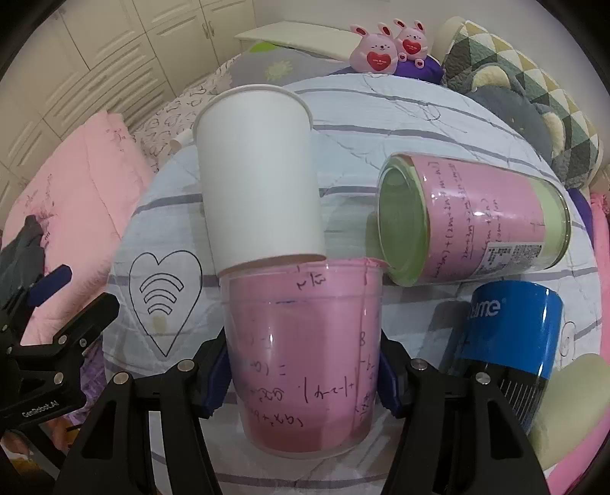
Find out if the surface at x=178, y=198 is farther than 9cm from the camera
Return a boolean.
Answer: true
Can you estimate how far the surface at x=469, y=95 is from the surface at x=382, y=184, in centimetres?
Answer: It comes to 72.5cm.
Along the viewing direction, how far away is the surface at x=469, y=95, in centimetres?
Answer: Close to 43.6cm.
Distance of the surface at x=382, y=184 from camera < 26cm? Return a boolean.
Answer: true
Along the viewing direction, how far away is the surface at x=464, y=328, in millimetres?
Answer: 100mm, roughly.
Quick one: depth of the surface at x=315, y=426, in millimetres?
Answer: Looks like 66mm.
